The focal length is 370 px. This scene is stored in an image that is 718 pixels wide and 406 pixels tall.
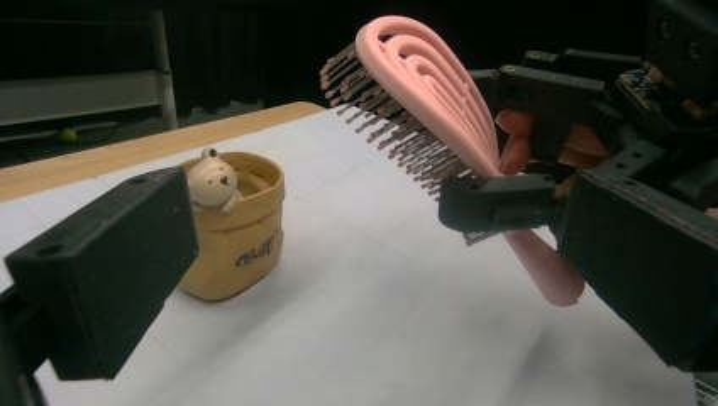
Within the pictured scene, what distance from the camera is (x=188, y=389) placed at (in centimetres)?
19.9

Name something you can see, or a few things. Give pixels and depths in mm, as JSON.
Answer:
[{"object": "yellow bear pouch", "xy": [232, 224], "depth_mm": 224}]

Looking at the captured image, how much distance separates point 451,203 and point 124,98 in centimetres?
179.7

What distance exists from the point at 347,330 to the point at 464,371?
0.080 meters

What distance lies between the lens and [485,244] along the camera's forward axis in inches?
14.30

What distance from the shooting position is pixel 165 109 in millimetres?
1640

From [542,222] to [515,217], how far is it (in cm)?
1.1

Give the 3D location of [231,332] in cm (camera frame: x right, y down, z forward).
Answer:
(-8.2, 8.2, 23.3)

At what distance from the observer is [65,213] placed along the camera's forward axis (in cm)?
29.8

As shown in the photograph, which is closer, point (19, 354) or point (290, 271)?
point (19, 354)

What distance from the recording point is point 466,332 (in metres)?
0.265

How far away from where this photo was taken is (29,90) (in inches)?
50.86

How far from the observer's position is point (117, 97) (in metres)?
1.518

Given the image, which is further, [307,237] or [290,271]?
[307,237]

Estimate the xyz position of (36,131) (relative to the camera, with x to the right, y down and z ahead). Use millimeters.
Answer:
(-1474, -331, 1663)

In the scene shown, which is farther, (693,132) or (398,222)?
(398,222)

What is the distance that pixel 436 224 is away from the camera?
1.241 feet

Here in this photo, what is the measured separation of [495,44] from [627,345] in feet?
3.304
